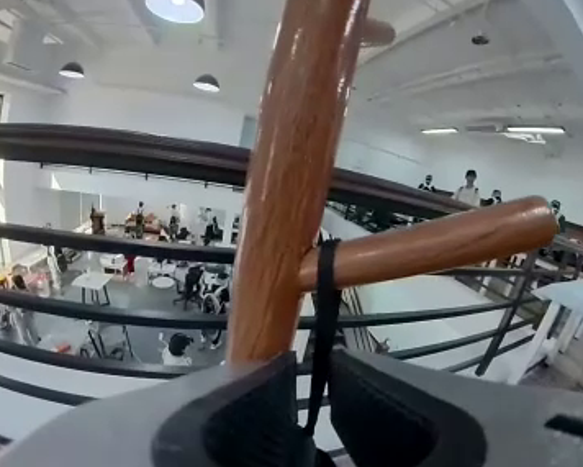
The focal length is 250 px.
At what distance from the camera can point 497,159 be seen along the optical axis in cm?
450.8

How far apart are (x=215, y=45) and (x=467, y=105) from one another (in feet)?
19.20

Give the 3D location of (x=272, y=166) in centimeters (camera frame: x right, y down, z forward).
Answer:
(-0.8, -2.7, 9.7)

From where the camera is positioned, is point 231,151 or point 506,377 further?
point 506,377

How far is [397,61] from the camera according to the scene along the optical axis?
398.3 cm

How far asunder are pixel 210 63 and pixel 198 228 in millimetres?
4349

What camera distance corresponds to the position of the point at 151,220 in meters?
6.57

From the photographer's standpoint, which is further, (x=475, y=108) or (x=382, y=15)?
(x=475, y=108)

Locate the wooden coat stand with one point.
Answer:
(302,110)

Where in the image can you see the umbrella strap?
(323, 305)

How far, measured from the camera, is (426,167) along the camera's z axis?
19.836ft

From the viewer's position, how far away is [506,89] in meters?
3.18

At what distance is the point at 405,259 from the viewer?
0.09m

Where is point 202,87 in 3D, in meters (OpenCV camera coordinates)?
(-1.867, -2.973, 4.553)

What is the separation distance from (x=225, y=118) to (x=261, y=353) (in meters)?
6.39

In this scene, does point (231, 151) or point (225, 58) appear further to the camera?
point (225, 58)

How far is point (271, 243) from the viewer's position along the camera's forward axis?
0.10 m

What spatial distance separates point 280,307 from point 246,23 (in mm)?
5849

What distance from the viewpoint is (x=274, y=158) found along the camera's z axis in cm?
9.7
